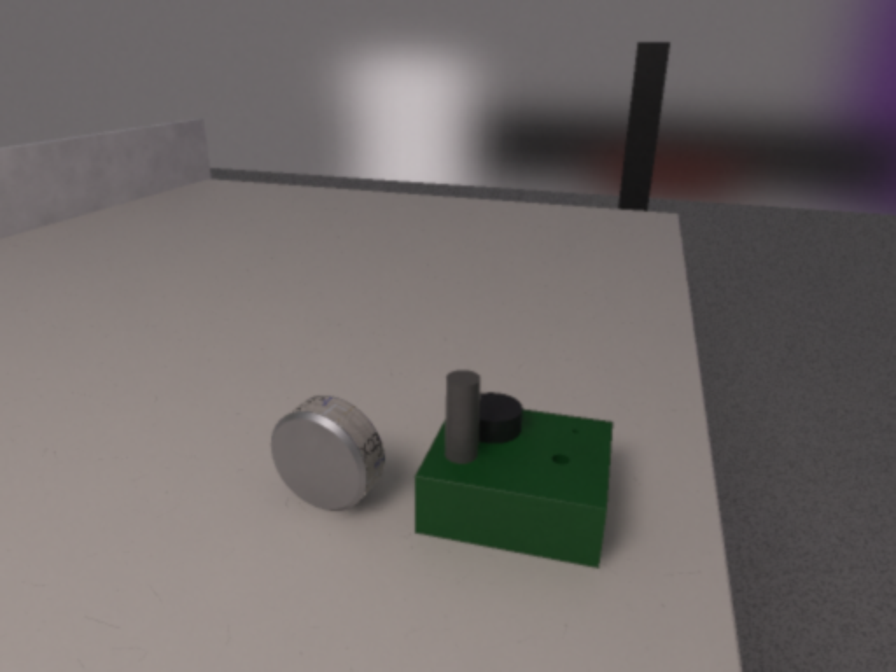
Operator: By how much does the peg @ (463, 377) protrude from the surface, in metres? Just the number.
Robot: 0.064
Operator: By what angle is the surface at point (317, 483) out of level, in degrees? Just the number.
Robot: 90
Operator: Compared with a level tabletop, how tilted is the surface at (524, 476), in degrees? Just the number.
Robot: 0
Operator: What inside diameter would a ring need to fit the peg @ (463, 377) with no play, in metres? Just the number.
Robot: 0.025
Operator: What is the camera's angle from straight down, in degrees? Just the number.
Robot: 66
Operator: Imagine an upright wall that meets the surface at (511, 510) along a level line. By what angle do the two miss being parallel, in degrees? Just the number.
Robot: 0
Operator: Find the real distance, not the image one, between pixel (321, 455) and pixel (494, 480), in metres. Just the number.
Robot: 0.128
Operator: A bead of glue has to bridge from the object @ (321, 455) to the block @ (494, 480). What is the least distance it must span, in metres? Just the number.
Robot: 0.032
